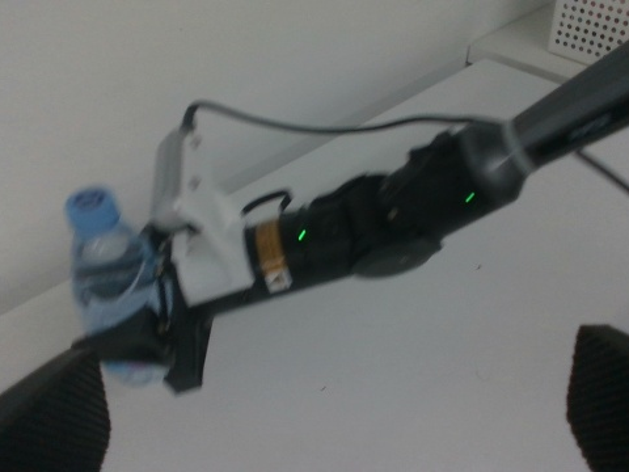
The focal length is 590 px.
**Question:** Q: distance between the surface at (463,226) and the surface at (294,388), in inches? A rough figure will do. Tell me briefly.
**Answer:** Around 10 inches.

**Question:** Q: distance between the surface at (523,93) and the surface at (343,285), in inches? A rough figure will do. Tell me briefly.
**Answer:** Around 18 inches.

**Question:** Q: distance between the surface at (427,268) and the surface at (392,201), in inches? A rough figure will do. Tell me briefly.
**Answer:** Around 11 inches.

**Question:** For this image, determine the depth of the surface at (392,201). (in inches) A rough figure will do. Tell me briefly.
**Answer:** Roughly 15 inches.

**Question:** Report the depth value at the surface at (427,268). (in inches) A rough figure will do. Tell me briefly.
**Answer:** Roughly 26 inches from the viewpoint.

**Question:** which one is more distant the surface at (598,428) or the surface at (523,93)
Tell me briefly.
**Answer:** The surface at (523,93).

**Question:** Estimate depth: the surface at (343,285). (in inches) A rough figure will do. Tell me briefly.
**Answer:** Around 25 inches.

